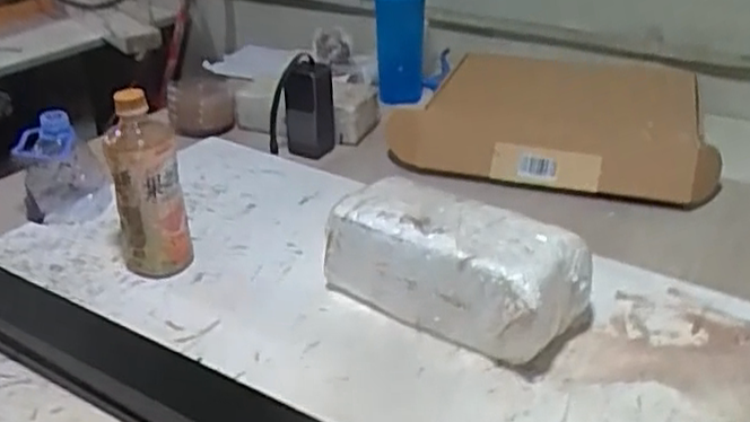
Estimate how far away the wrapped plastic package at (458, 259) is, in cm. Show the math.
Edge pixels: (327, 219), (588, 306)
Real size ≈ 27.2 cm
Size in pixels = √((588 − 327)² + (306 − 219)²) = 275 px
Focal length ≈ 790 px
Depth = focal length × real size ÷ size in pixels = 790 × 27.2 ÷ 275 = 78.1 cm
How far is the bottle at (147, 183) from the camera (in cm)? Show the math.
Edge pixels: (129, 87), (164, 277)
Real size ≈ 20.6 cm
Size in pixels = √((164 − 129)² + (277 − 87)²) = 193 px
Depth = focal length × real size ÷ size in pixels = 790 × 20.6 ÷ 193 = 84.3 cm
